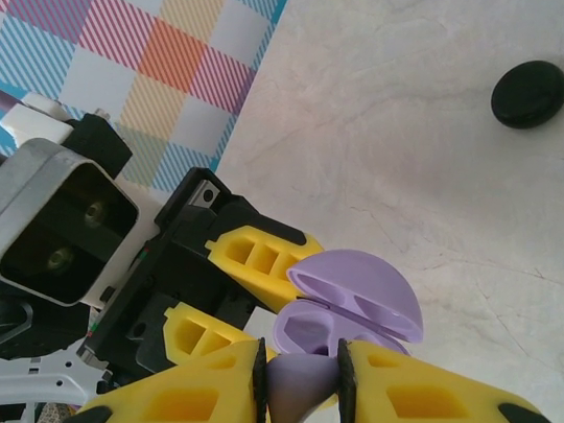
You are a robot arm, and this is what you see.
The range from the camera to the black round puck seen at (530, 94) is 275 mm.
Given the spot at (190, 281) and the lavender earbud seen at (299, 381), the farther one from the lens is the spot at (190, 281).
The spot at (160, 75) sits 667 mm from the camera.
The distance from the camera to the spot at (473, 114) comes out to 330 mm.
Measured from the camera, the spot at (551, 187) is 268 mm away.
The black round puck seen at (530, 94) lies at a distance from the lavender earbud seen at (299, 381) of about 281 mm.
